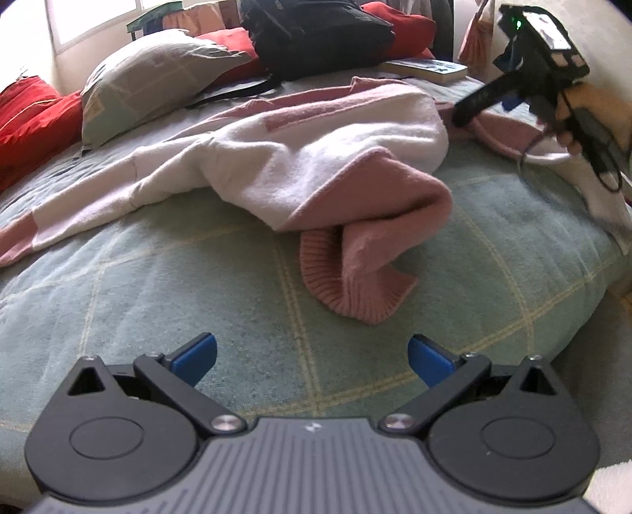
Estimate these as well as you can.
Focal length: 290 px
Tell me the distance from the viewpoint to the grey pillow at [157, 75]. Estimated at 501 mm.
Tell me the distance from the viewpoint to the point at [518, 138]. Estimated at 278 mm.
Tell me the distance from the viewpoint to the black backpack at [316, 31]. Estimated at 484 mm.
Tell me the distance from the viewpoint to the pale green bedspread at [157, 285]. Estimated at 195 mm.
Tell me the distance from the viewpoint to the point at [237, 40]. Estimated at 710 mm.
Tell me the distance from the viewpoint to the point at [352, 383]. Estimated at 149 mm.
